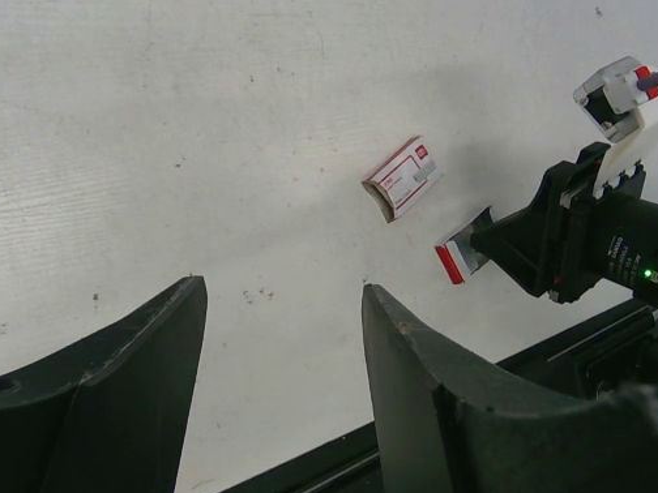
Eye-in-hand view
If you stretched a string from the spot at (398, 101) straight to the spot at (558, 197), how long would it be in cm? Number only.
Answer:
15.6
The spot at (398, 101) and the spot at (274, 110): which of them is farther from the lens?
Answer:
spot at (398, 101)
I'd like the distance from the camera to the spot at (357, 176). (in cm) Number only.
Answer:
40.1
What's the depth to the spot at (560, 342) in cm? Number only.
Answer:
51.0
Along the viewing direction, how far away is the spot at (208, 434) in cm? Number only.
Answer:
32.8
